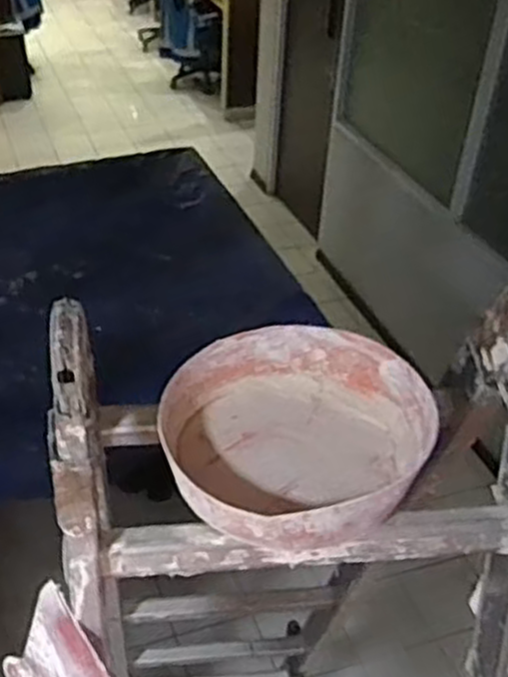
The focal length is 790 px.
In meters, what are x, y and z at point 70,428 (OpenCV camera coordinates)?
(-0.124, 0.061, 0.524)

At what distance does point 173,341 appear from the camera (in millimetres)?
2767

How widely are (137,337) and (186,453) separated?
2.188 metres

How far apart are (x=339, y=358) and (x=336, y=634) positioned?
7.185 feet

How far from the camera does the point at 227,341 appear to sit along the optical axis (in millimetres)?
690

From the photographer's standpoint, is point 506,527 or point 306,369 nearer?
point 506,527

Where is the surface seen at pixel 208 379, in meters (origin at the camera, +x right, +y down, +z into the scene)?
(-0.040, 0.037, 0.691)

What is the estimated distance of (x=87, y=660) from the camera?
22.19 inches

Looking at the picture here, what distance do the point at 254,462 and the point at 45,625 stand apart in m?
0.211

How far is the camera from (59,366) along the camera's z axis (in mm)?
521

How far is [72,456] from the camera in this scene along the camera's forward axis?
0.526 m

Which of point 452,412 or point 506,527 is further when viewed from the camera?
point 452,412

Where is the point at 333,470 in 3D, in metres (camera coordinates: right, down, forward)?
(0.065, 0.110, 0.657)

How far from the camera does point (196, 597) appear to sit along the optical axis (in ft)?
3.803

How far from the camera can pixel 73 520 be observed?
53.8 centimetres

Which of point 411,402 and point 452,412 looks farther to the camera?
point 452,412

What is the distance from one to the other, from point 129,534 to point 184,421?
115 millimetres

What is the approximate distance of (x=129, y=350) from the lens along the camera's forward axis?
2.795m

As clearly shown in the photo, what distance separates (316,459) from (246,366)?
105mm

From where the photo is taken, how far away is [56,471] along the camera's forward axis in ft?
1.729

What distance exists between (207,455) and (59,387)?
6.87 inches
